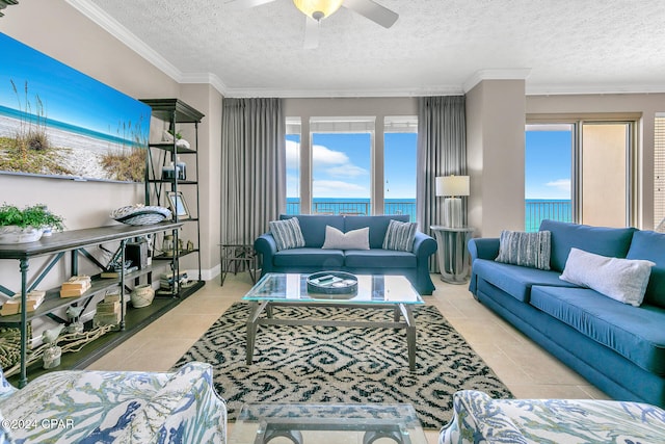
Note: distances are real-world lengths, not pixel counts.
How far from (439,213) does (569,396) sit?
319 cm

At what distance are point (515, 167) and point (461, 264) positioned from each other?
147 cm

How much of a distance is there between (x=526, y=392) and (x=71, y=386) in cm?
216

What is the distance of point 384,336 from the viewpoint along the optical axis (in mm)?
2557

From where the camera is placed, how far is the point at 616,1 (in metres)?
2.66

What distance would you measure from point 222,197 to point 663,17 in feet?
17.5

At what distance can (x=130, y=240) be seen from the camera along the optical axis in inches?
122

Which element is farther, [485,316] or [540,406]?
[485,316]

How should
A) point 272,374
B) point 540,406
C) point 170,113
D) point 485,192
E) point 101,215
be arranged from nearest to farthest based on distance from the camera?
point 540,406 → point 272,374 → point 101,215 → point 170,113 → point 485,192

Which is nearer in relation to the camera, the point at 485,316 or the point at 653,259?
the point at 653,259

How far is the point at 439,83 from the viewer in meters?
4.49

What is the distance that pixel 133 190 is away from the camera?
3344 mm

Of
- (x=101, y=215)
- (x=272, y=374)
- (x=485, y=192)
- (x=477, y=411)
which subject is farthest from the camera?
(x=485, y=192)

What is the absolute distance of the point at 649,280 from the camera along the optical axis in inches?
81.1

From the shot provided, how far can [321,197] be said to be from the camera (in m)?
5.03

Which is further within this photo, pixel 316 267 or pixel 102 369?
pixel 316 267

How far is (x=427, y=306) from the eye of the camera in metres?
3.26

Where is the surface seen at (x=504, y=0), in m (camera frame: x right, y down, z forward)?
(1.46, -1.88, 2.64)

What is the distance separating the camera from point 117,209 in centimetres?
288

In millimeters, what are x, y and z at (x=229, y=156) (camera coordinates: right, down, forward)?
(-1583, -1002, 4758)

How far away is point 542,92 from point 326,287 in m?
4.56

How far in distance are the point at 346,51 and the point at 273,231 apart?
231 centimetres

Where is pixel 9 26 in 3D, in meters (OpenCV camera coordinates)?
(-2.11, -1.28, 2.04)
